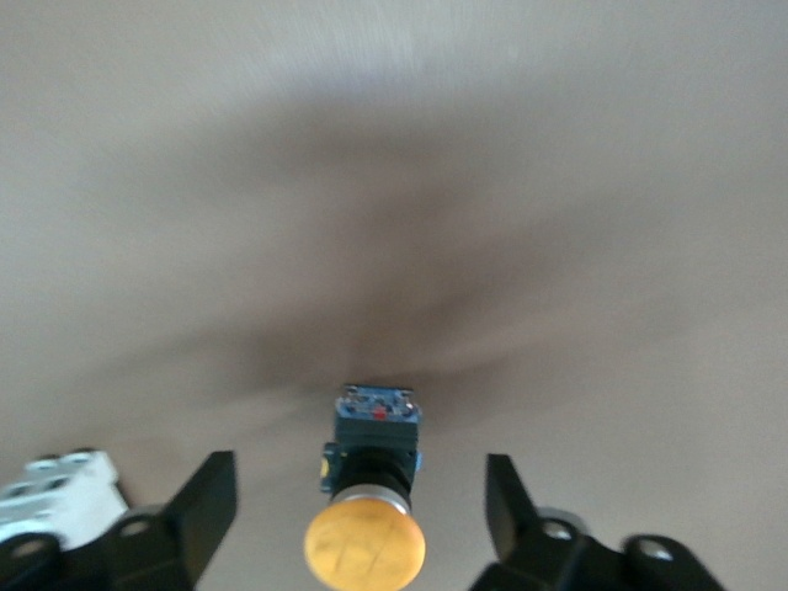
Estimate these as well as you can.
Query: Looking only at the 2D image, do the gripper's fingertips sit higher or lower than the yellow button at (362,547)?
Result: In the 2D image, the gripper's fingertips appear higher than the yellow button at (362,547).
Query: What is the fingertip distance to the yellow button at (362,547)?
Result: That's about 2.5 cm.
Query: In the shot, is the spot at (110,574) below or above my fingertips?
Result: In the shot, the spot at (110,574) is below the fingertips.
